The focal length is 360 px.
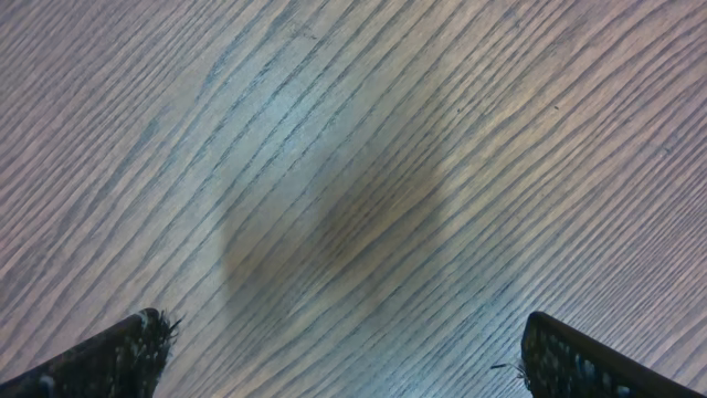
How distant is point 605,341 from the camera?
0.199 metres

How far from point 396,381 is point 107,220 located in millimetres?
175

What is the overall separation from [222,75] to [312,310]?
0.129 metres

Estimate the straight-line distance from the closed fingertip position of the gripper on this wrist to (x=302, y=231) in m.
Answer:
0.097

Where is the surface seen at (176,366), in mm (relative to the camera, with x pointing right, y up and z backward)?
(-93, -90, -190)

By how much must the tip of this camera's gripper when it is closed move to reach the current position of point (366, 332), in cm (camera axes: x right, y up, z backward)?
(0.9, -3.8, -9.8)

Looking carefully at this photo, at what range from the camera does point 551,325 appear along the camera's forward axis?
0.278 ft

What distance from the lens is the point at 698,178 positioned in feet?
0.632

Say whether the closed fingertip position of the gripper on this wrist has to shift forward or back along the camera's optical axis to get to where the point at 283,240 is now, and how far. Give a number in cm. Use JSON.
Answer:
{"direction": "forward", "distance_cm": 9.2}

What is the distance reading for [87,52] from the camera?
176 mm

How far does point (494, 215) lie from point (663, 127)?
0.335 feet

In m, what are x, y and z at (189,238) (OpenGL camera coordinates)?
(-0.083, -0.021, -0.185)

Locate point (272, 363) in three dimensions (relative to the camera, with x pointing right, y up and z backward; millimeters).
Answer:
(-42, -89, -192)

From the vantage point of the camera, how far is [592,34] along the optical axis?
0.185 meters

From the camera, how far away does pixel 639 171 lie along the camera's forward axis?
19.1 centimetres

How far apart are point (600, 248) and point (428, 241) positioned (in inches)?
3.76

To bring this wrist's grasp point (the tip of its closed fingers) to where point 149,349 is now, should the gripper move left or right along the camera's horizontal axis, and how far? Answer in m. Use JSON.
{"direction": "left", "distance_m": 0.048}

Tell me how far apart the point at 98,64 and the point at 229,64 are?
0.064 m

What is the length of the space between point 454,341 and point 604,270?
9.1cm

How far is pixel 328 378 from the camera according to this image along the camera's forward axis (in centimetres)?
19.4

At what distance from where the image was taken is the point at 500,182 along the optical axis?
0.619 ft

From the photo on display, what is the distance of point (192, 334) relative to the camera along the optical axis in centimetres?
18.9
